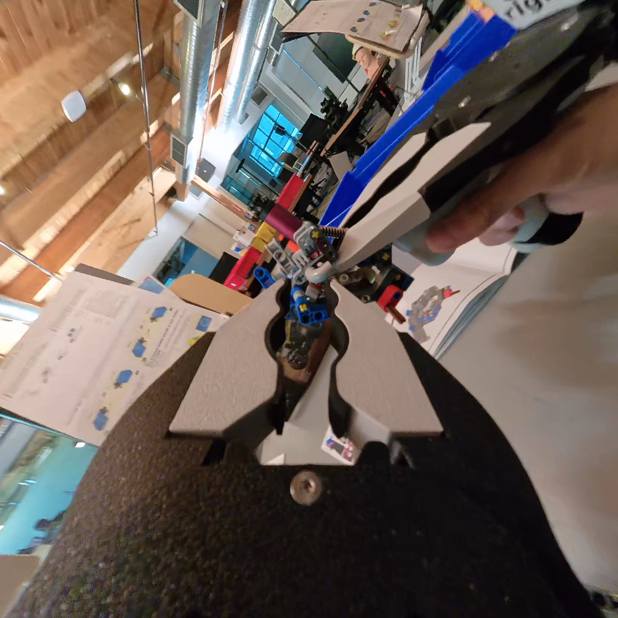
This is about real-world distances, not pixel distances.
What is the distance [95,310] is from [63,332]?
7.0 centimetres

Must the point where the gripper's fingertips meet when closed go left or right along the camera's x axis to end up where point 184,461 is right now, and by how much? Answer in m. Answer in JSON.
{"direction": "left", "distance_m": 0.028}

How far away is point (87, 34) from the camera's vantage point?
2.833 meters

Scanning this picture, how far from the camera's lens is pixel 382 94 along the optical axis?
3.190 meters

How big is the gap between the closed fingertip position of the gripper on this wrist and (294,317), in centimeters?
3.4

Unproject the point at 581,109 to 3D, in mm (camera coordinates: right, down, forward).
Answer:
(127, -93, 121)

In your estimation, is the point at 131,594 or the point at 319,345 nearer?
the point at 131,594

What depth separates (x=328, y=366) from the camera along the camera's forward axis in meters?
0.432

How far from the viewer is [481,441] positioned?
62mm

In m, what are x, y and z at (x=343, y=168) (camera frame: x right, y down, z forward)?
(0.438, -1.763, 3.253)

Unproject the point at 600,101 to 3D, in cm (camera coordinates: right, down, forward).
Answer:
(13.3, -9.4, 11.8)

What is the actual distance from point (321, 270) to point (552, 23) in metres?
0.159

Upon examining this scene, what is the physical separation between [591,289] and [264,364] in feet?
0.809

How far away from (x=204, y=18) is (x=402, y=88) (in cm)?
243.7

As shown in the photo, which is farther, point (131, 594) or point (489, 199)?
point (489, 199)

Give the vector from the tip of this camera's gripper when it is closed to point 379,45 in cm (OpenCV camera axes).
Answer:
(22.6, -83.6, 68.4)

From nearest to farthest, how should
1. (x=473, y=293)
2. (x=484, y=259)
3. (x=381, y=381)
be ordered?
1. (x=381, y=381)
2. (x=473, y=293)
3. (x=484, y=259)

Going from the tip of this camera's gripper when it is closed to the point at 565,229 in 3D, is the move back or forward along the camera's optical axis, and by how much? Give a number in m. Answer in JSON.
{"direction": "forward", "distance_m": 0.021}

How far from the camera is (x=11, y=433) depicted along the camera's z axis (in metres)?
4.241

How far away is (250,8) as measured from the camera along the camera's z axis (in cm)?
462.8

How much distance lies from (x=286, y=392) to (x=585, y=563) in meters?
0.350

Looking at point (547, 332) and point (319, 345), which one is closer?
point (547, 332)

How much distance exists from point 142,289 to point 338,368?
58.8cm

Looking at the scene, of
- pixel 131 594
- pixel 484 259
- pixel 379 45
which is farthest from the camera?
pixel 379 45

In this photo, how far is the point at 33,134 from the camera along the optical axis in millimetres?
2567

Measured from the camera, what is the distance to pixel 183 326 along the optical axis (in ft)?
1.691

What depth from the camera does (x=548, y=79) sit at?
0.107 metres
